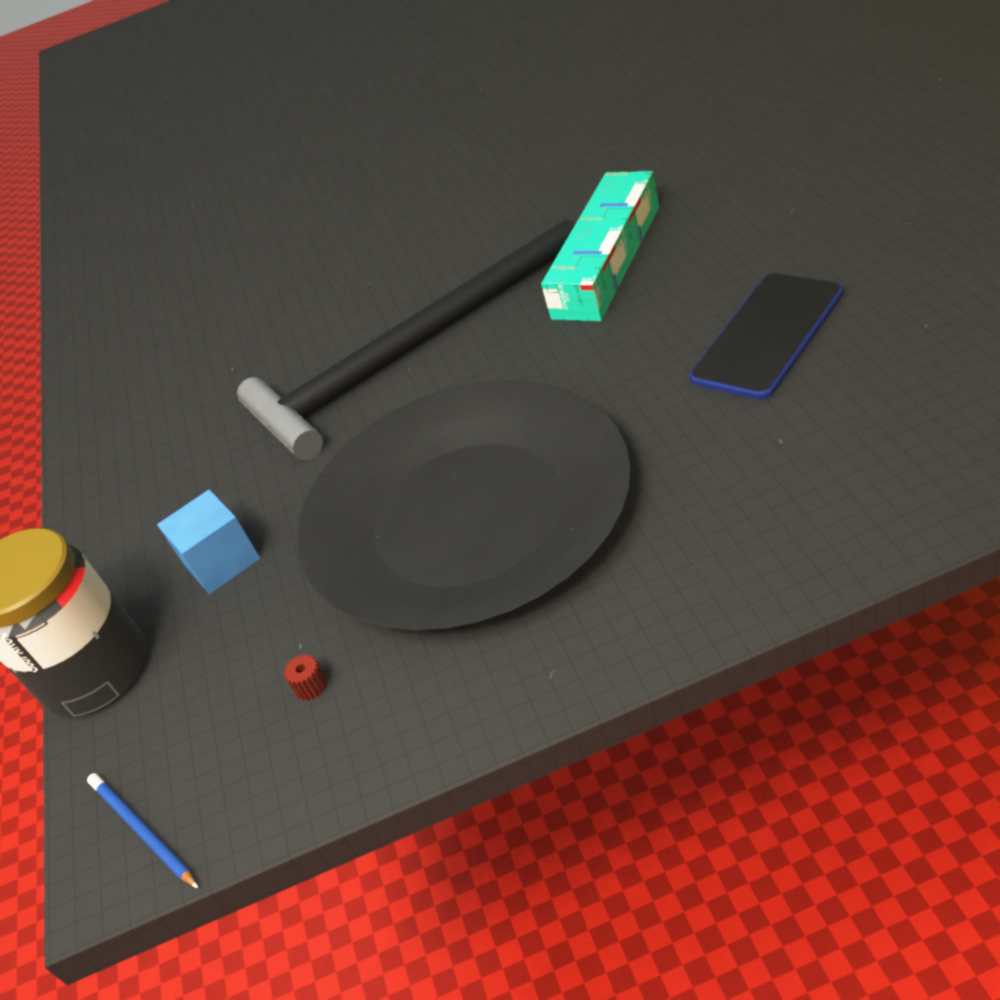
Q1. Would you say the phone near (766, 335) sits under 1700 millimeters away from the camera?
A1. yes

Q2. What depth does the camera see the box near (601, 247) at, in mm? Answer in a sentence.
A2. Looking through the camera, the box near (601, 247) is about 958 millimeters away.

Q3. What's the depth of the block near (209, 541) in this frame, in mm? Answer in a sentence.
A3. The z-distance from the camera to the block near (209, 541) is 815 millimeters.

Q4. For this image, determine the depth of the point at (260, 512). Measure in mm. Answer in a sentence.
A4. The point at (260, 512) has a depth from the camera of 888 millimeters.

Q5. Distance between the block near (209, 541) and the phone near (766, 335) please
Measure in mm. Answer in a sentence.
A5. A straight line from the block near (209, 541) to the phone near (766, 335) would be 448 millimeters long.

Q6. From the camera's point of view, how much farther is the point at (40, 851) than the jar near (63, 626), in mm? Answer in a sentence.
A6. Seen from the camera, the point at (40, 851) lies further off than the jar near (63, 626) by about 871 millimeters.

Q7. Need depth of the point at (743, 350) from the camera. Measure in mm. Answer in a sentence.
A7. The estimated depth of the point at (743, 350) from the camera is 864 millimeters.

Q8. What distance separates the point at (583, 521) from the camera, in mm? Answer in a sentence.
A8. Seen from the camera, the point at (583, 521) lies at a depth of 773 millimeters.

